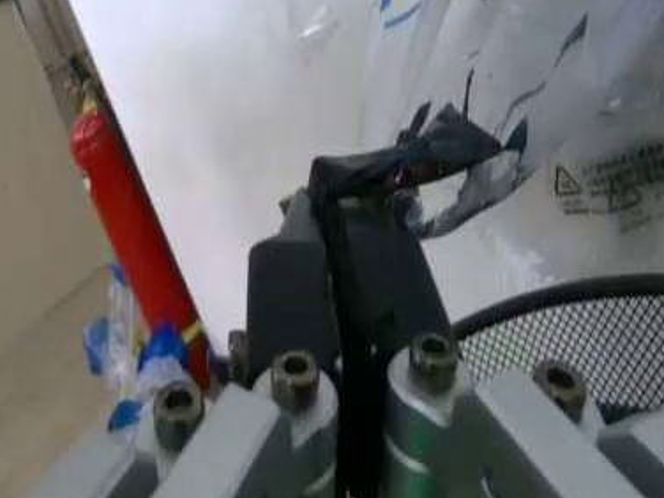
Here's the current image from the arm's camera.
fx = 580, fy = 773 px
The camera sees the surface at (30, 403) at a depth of 62.4 in.
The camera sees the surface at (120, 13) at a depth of 29.6 in.
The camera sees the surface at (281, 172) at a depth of 26.9 in.
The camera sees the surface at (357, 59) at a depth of 21.7 in.
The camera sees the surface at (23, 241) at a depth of 76.9 in.
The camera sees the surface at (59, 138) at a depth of 79.6 in.
